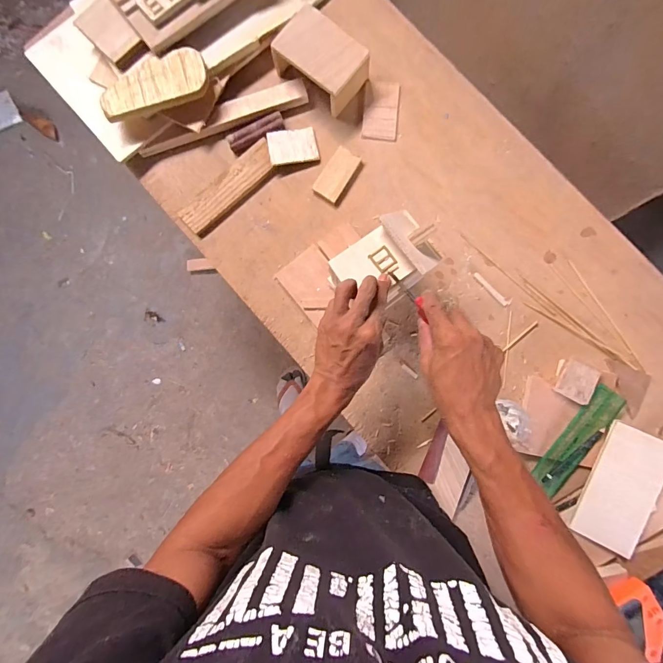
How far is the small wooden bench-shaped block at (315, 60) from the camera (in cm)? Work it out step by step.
Opposite edges: (282, 28), (360, 90)
Actual span ≈ 15.9 cm
Apparent span = √((360 - 282)² + (90 - 28)²) = 100 px
Focal length ≈ 380 px
Depth = focal length × actual span / apparent span = 380 × 15.9 / 100 = 60.4 cm
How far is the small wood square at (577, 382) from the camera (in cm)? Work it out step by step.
Opposite edges: (557, 365), (598, 384)
Actual span ≈ 6.6 cm
Apparent span = √((598 - 557)² + (384 - 365)²) = 45 px
Depth = focal length × actual span / apparent span = 380 × 6.6 / 45 = 55.7 cm
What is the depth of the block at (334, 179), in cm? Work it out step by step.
Opposite edges: (351, 153), (321, 198)
Actual span ≈ 8.9 cm
Apparent span = √((351 - 321)² + (198 - 153)²) = 54 px
Depth = focal length × actual span / apparent span = 380 × 8.9 / 54 = 62.6 cm
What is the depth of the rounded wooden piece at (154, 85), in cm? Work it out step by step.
Opposite edges: (99, 102), (207, 67)
Actual span ≈ 17.6 cm
Apparent span = √((207 - 99)² + (102 - 67)²) = 114 px
Depth = focal length × actual span / apparent span = 380 × 17.6 / 114 = 58.7 cm
